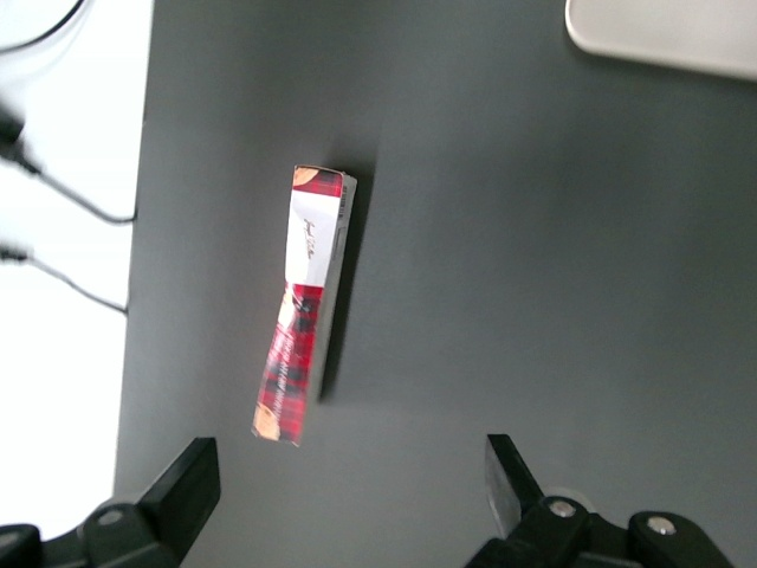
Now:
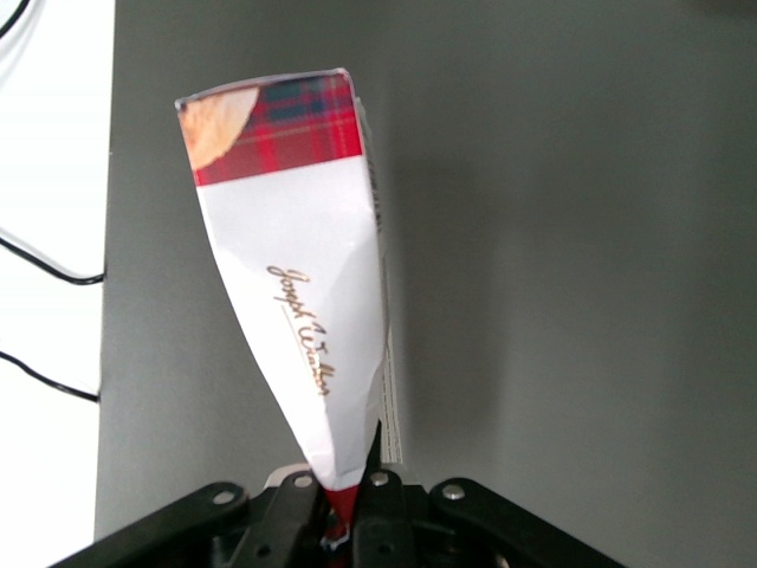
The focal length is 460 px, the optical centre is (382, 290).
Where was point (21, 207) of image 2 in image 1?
[70, 161]
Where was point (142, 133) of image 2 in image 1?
[169, 112]
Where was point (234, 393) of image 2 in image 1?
[230, 312]
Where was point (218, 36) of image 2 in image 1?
[231, 45]
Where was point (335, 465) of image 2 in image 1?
moved
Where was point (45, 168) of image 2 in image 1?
[91, 132]
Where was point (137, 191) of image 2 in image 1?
[163, 156]
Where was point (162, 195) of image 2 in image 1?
[182, 162]
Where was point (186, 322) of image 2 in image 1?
[196, 258]
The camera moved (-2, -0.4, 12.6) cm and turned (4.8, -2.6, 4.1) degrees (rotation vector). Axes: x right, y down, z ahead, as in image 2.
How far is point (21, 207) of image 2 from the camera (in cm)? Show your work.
Match in image 1: (70, 161)
Lens distortion: small
With the camera's turn undone = (70, 161) rotated by (-4.8, 2.6, -4.1) degrees = (98, 225)
Disparity in x = 98 - 21 = 77 px
Pixels from centre = 98 - 382 = -284 px
Depth = (focal length · move right - pixels from centre · move ahead) / disparity = (460 · (-2) - (-284) · 12.6) / 77 = (-920 - (-3578.4)) / 77 = 2658.4 / 77 = 34.5 cm
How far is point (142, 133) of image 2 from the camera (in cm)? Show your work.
Match in image 1: (169, 112)
Lens distortion: small
With the camera's turn undone = (169, 112) rotated by (-4.8, 2.6, -4.1) degrees = (189, 172)
Disparity in x = 189 - 142 = 47 px
Pixels from centre = 189 - 382 = -193 px
Depth = (focal length · move right - pixels from centre · move ahead) / disparity = (460 · (-2) - (-193) · 12.6) / 47 = (-920 - (-2431.8)) / 47 = 1511.8 / 47 = 32.2 cm
